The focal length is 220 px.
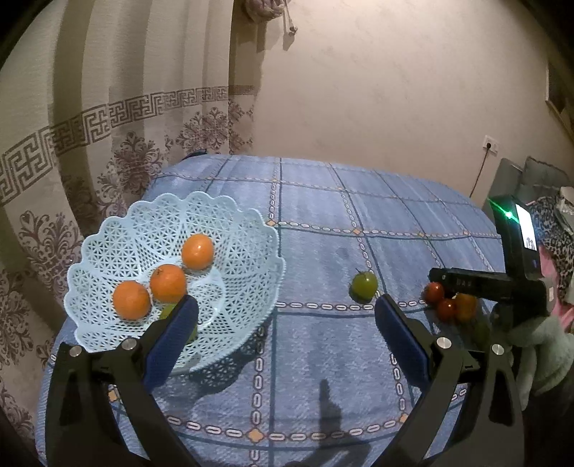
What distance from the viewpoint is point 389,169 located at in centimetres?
112.0

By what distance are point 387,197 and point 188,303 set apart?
427 millimetres

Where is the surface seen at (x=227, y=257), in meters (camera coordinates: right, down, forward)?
(-0.064, 0.024, 0.241)

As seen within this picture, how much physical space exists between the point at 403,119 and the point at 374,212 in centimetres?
94.2

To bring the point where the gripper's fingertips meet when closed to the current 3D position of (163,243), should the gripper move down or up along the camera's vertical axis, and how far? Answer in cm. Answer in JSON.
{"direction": "up", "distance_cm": 2.5}

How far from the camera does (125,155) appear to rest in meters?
0.336

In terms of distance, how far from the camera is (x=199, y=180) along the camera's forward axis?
38.6cm

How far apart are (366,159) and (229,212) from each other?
3.512ft

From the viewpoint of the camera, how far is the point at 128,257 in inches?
8.33

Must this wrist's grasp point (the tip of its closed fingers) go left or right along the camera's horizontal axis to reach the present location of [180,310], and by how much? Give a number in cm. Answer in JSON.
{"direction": "left", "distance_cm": 4.8}

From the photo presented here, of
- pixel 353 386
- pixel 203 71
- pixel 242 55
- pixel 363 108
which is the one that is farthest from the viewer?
pixel 363 108

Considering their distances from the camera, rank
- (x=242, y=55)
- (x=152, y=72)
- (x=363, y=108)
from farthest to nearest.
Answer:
(x=363, y=108)
(x=242, y=55)
(x=152, y=72)

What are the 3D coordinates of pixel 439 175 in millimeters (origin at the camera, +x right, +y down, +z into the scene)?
(961, -376, 1089)

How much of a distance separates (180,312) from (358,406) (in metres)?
0.161

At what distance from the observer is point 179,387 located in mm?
133

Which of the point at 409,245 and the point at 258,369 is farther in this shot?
the point at 409,245

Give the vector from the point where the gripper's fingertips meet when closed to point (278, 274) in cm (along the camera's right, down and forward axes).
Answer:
(-0.5, -0.3, 4.7)

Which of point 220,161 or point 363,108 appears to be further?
point 363,108

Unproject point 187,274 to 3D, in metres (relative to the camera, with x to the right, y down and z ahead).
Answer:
(-0.106, 0.042, 0.223)

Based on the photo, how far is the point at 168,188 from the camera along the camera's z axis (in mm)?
354

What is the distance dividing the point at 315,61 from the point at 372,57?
0.292 meters

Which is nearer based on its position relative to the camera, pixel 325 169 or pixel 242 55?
pixel 325 169

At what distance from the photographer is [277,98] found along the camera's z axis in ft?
3.134

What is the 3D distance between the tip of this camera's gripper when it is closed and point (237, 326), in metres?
0.067

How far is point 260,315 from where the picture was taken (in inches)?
6.05

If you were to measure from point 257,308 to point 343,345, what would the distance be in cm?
8.9

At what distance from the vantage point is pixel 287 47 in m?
0.789
